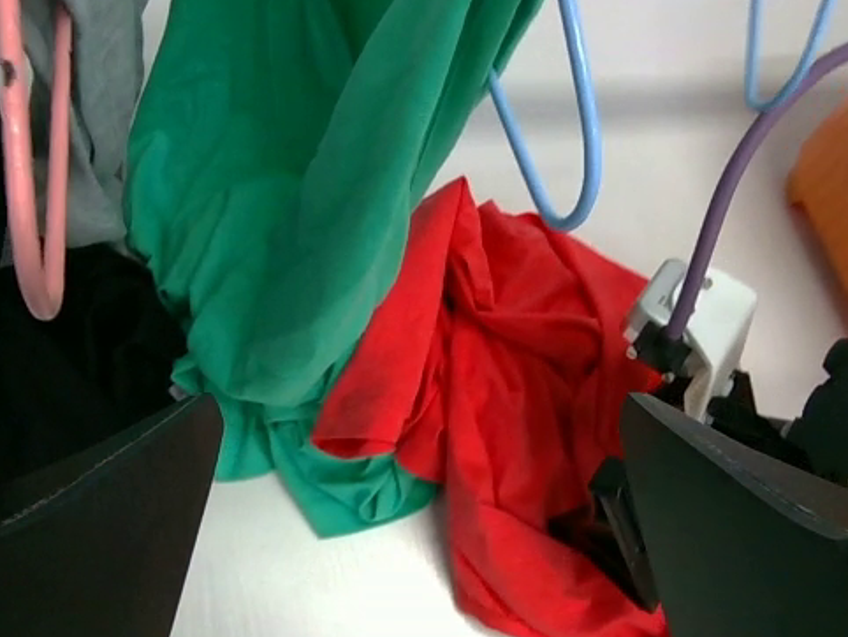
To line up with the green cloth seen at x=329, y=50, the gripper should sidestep left.
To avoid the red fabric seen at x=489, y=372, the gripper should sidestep left.
